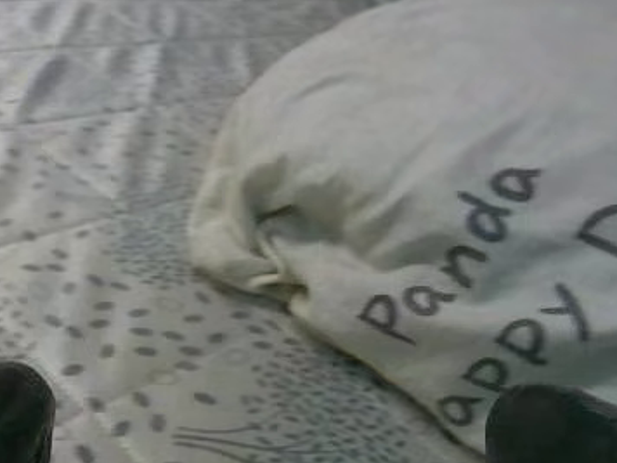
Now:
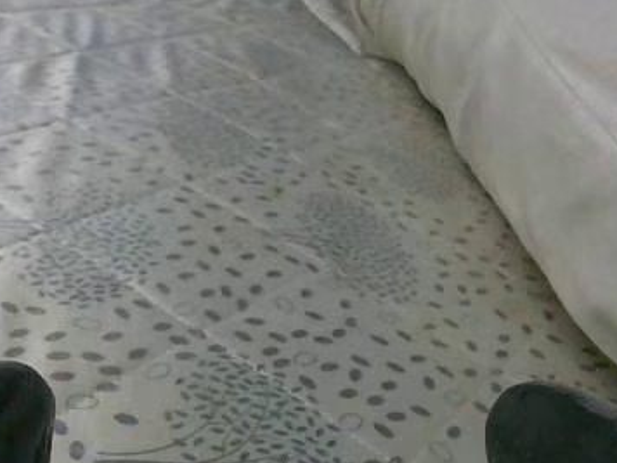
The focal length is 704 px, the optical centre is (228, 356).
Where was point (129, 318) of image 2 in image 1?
[208, 303]
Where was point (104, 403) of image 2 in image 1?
[184, 381]
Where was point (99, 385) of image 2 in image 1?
[180, 364]
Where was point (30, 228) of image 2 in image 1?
[115, 206]
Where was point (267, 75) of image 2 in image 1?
hidden
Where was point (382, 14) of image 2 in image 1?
hidden
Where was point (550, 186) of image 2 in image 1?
out of view
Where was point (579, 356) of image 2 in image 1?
out of view
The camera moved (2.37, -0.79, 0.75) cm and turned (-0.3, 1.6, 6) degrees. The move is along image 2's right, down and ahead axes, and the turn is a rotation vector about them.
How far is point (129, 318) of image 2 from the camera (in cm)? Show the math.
In image 1: (208, 303)
Lens distortion: small
Without the rotation = (208, 303) rotated by (0.3, -1.6, -6) degrees = (183, 303)
Parallax in x = 183 - 129 = 54 px
Pixels from centre = 183 - 228 = -45 px
Depth = (focal length * move right - pixels from centre * move ahead) / parallax = (704 * 2.37 - (-45) * 0.75) / 54 = (1668.48 - (-33.75)) / 54 = 1702.23 / 54 = 31.5 cm
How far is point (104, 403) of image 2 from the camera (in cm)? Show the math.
In image 1: (184, 381)
Lens distortion: small
Without the rotation = (184, 381) rotated by (0.3, -1.6, -6) degrees = (167, 383)
Parallax in x = 167 - 104 = 63 px
Pixels from centre = 167 - 228 = -61 px
Depth = (focal length * move right - pixels from centre * move ahead) / parallax = (704 * 2.37 - (-61) * 0.75) / 63 = (1668.48 - (-45.75)) / 63 = 1714.23 / 63 = 27.2 cm
